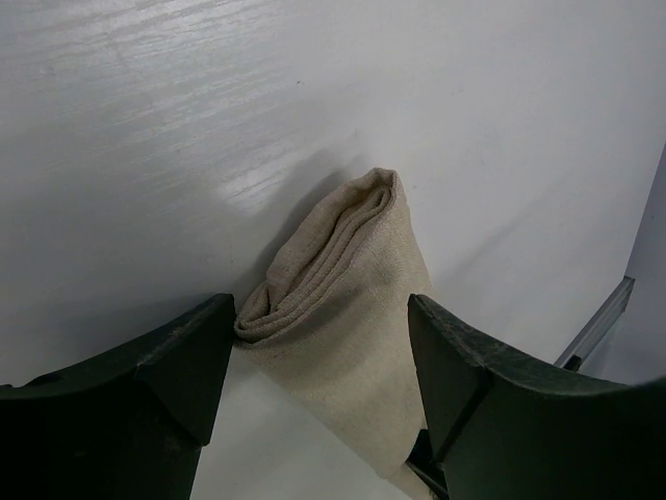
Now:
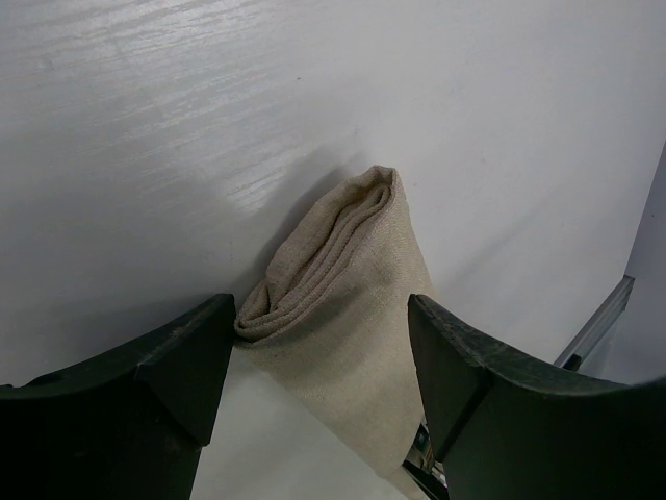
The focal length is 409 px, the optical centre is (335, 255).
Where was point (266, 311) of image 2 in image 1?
[267, 313]
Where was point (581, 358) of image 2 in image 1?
[581, 359]
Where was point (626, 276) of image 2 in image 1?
[627, 277]
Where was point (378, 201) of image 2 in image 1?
[378, 203]
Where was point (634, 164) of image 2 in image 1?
[634, 164]
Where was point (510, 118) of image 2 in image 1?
[510, 119]
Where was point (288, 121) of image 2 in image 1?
[288, 124]
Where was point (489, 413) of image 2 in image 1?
on the gripper
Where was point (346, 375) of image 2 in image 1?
[345, 377]
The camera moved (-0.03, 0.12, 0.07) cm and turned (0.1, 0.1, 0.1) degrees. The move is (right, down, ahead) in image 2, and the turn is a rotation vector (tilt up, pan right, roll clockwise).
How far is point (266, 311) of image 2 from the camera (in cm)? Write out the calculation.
Match in image 1: (267, 313)
Lens distortion: small
Corrected for the turn = (267, 313) rotated by (-0.1, -0.1, -0.1) degrees = (266, 314)
Parallax in y = 314 - 311 = 3 px, too small to triangulate
Depth ≈ 15.6 cm
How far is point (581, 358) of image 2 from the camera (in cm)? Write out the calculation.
Match in image 1: (581, 359)
Lens distortion: small
Corrected for the turn = (581, 359) rotated by (-0.1, -0.1, -0.1) degrees = (580, 359)
Parallax in x = 580 - 581 = -1 px, too small to triangulate
Depth ≈ 61.5 cm
